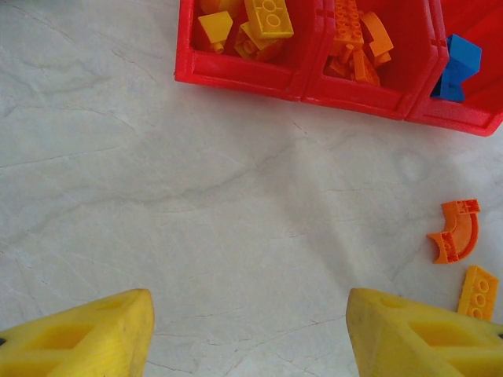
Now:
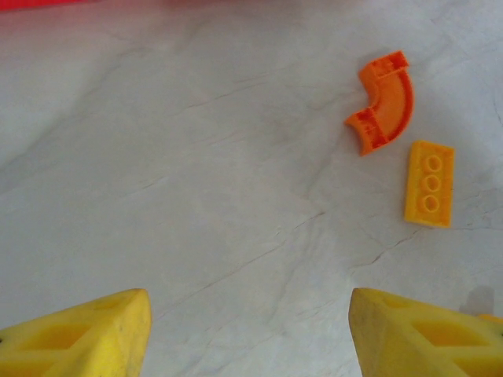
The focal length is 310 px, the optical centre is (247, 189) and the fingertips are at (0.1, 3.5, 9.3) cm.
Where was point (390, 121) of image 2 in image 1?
[459, 245]
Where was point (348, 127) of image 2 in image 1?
[429, 239]
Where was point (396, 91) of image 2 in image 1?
[467, 226]
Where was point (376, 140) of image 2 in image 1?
[450, 256]
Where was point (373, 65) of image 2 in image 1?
[457, 203]
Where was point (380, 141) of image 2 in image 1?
[452, 258]
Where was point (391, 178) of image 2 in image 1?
[450, 287]
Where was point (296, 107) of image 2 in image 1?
[398, 214]
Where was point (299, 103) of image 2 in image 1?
[400, 211]
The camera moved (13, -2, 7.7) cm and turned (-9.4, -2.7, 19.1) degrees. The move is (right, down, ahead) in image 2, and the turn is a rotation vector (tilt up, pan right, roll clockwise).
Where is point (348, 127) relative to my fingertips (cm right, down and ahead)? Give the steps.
Same point in image 1: (429, 239)
Lens distortion: small
Corrected for the turn = (429, 239) rotated by (9.4, 2.7, -19.1) degrees = (448, 123)
Shift in x = 448 − 348 = 100 px
Pixels from centre = 448 − 247 = 201 px
Depth = (focal length × move right − pixels from centre × move ahead) / shift = (310 × 13 − 201 × 7.7) / 100 = (4030 − 1547.7) / 100 = 2482.3 / 100 = 24.8 cm
Right of the camera = (x − centre x) × depth / focal length = (348 − 247) × 24.8 / 310 = 8.1 cm
Down from the camera = (y − centre y) × depth / focal length = (127 − 189) × 24.8 / 310 = -5.0 cm
Offset = (right, down, depth) − fingertips = (8.1, -5.0, 24.8) − (0.1, 3.5, 9.3) = (8.0, -8.5, 15.5) cm
Would the fingertips close on that exact spot? no
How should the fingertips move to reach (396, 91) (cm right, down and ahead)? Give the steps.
Same point in image 1: (467, 226)
Lens distortion: small
Corrected for the turn = (467, 226) rotated by (9.4, 2.7, -19.1) degrees = (484, 96)
Shift in x = 484 − 396 = 88 px
Pixels from centre = 484 − 247 = 237 px
Depth = (focal length × move right − pixels from centre × move ahead) / shift = (310 × 13 − 237 × 7.7) / 88 = (4030 − 1824.9) / 88 = 2205.1 / 88 = 25.1 cm
Right of the camera ≈ 12.2 cm
Down from the camera ≈ -8.0 cm
Offset = (right, down, depth) − fingertips = (12.2, -8.0, 25.1) − (0.1, 3.5, 9.3) = (12.1, -11.5, 15.8) cm
Would the fingertips close on that exact spot? no
